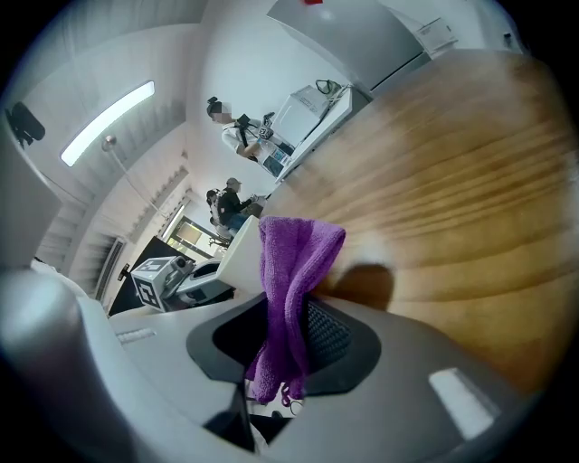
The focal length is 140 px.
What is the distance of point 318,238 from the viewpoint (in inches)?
4.00

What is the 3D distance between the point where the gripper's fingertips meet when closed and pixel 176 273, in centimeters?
21.6

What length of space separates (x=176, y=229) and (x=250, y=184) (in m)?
3.56

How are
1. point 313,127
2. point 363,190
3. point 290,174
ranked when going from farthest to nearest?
point 313,127
point 290,174
point 363,190

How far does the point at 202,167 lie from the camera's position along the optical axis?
3.38 meters

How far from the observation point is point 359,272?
11.4 cm

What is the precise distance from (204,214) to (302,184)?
17.883 feet

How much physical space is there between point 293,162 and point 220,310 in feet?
2.54

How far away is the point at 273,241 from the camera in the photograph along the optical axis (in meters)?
0.10

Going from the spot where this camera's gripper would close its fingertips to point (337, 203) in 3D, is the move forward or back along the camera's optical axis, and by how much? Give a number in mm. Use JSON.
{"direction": "forward", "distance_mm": 94}

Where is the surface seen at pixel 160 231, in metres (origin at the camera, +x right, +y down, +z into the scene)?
(-4.588, 0.118, 3.892)

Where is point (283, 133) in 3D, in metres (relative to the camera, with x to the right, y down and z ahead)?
(-0.029, -0.752, 0.947)

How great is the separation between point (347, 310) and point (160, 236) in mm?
5951

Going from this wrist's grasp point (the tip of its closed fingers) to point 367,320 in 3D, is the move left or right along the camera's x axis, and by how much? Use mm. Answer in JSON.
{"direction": "right", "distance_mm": 50}

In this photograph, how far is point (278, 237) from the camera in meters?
0.10

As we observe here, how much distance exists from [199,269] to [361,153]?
1.225 feet

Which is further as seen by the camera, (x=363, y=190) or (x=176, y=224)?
(x=176, y=224)

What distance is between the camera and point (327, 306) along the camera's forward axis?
0.241 feet

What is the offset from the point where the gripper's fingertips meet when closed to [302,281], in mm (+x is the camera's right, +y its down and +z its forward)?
(17, -17, -17)

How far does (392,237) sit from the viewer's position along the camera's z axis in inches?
4.03

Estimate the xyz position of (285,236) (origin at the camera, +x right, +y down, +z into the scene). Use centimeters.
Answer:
(-0.1, 0.6, 10.3)

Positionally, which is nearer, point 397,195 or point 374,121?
point 397,195

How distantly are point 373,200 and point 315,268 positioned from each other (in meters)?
0.11

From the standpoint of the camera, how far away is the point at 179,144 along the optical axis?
2645 millimetres

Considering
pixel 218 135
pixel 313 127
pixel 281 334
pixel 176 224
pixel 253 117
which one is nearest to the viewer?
pixel 281 334

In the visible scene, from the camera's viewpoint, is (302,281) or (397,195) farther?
(397,195)

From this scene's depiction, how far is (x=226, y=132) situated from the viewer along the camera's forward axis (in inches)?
47.59
